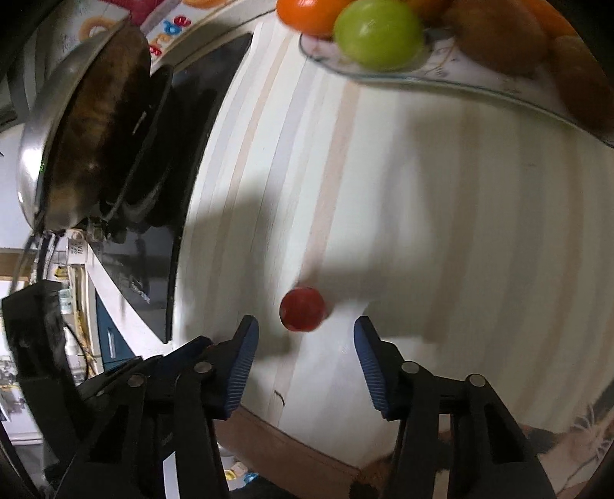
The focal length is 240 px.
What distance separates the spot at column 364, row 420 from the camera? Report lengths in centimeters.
~12.5 centimetres
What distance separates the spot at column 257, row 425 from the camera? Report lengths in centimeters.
~16.8 centimetres
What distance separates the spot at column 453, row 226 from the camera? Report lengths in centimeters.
~10.7 centimetres
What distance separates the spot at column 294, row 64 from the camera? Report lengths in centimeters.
~15.9 centimetres
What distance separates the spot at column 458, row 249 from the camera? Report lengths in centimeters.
~10.6 centimetres
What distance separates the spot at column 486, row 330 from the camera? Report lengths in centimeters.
~9.5 centimetres
